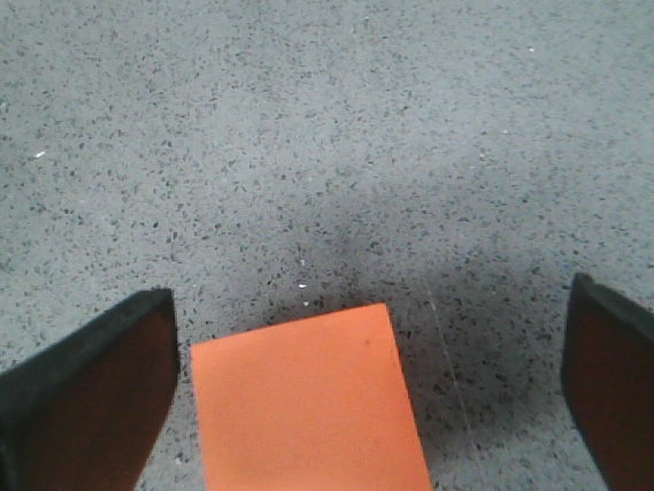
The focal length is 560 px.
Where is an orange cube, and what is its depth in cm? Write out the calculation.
Location: (308, 404)
Endpoints: (201, 440), (409, 397)
Span in pixels = √((409 - 201)² + (440 - 397)²) = 212 px
Physical span ≈ 6.0 cm
Distance = focal length × physical span / span in pixels = 560 × 6.0 / 212 = 15.8 cm
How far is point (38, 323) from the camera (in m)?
0.227
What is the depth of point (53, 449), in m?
0.066
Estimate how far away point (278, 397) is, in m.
0.165
